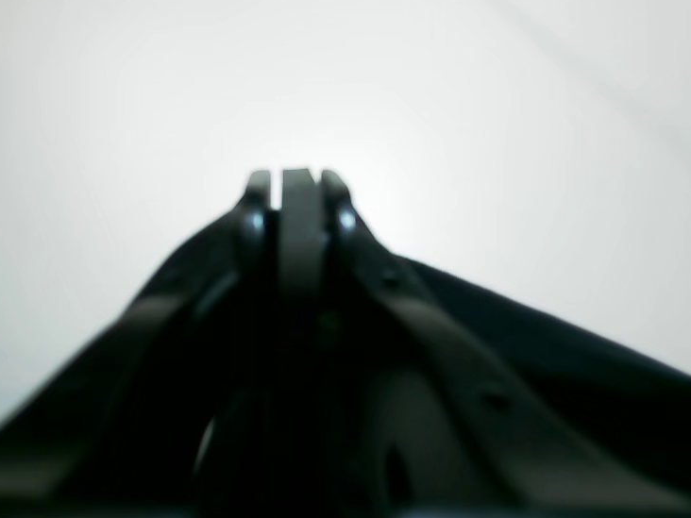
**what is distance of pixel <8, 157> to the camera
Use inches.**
approximately 9.3 in

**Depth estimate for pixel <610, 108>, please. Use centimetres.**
approximately 29.1 cm

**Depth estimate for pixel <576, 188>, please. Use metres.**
approximately 0.266 m

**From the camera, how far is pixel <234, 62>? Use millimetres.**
approximately 276 mm

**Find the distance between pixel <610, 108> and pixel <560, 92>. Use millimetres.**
approximately 27 mm

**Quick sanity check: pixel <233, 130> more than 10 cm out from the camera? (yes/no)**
yes

